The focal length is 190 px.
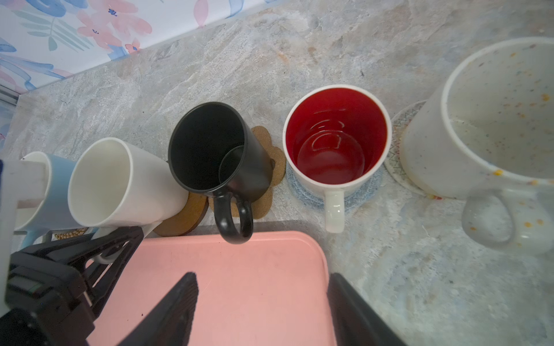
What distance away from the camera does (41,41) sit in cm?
40.8

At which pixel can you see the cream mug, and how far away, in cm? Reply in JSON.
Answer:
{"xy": [120, 179], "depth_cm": 23.3}

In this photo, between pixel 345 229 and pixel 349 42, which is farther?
pixel 349 42

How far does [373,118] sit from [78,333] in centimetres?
27.4

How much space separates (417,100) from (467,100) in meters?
0.058

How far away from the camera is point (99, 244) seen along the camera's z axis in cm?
17.7

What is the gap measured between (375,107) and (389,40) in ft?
0.552

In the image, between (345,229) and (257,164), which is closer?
(257,164)

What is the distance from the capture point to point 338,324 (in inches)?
3.22

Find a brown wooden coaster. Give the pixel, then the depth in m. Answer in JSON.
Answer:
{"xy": [185, 215], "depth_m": 0.269}

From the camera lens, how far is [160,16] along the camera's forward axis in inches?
14.67

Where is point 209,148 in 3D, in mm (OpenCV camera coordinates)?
(-65, -27, 237)

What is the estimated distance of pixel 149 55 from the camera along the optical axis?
393 mm

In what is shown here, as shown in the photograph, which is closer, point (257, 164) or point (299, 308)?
point (257, 164)

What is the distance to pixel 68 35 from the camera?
15.67 inches

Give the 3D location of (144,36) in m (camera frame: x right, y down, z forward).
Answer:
(-0.244, -0.268, 0.406)

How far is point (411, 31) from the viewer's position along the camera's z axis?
249mm

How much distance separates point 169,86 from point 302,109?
0.934ft

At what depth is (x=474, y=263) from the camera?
181mm
